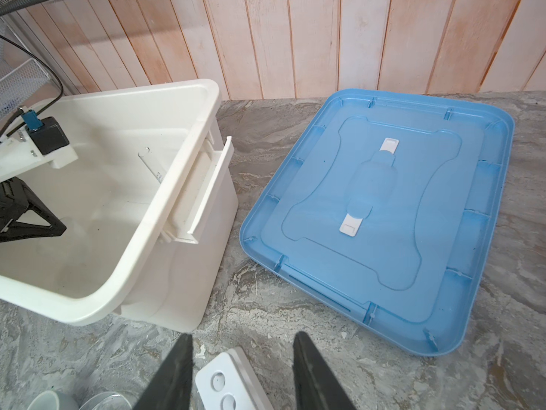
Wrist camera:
How much lateral travel brings the tool tip in line with the white bin located at (133,259)? Reply in plain English.
=> The horizontal offset in the image from the tool tip to the white bin located at (133,259) is 6.7 cm left.
Suppose you drive the end effector forward by 10 cm. Would you still come up short of the white bin located at (133,259)?
=> No
Work out how far the gripper fingertips are from the blue lid located at (370,222). Reply in plain English.
=> The separation between the fingertips and the blue lid located at (370,222) measures 26.5 cm.
